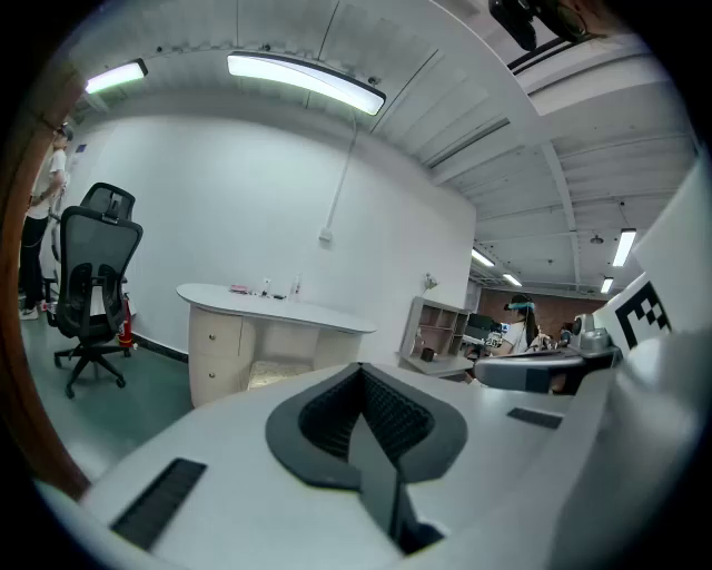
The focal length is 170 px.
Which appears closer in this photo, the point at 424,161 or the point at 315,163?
the point at 315,163

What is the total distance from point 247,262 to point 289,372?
84.0 cm

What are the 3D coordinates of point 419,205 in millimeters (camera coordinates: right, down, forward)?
(689, -851, 1672)

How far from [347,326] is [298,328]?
22.03 inches

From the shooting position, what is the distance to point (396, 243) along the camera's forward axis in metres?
1.583

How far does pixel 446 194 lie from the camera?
1.825 m

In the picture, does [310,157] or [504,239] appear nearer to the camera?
[310,157]

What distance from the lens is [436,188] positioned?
1.758 meters

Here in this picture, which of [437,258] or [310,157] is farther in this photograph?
[437,258]

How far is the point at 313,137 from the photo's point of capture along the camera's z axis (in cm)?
121.5

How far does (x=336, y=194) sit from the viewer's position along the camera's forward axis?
1339 mm

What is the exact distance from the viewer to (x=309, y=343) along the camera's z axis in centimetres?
132.9

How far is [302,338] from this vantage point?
4.280 feet

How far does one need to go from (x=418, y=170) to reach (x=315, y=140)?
45.84 inches

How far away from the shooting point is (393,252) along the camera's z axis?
1.574 m

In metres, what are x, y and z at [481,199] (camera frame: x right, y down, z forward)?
(1.755, -1.180, 1.908)

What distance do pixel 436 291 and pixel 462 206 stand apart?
49.25 inches

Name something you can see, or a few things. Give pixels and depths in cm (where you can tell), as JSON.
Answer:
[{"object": "stool", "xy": [274, 373], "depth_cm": 78.1}, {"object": "table", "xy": [274, 302]}]
